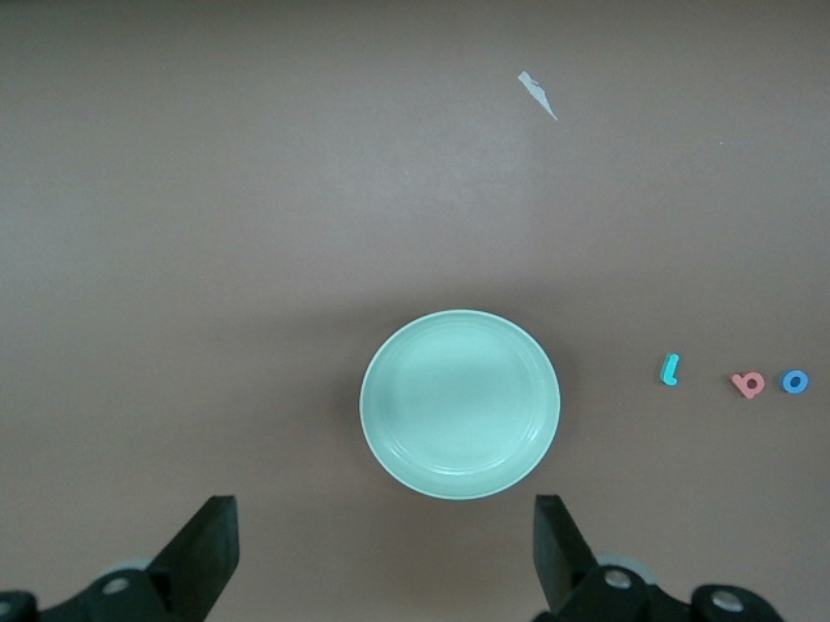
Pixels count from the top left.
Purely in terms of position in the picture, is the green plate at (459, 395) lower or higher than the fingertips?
higher
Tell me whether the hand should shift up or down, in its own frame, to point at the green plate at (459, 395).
down
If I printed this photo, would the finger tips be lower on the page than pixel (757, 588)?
no
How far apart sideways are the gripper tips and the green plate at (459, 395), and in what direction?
right 51 mm
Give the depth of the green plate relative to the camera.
about 515 mm
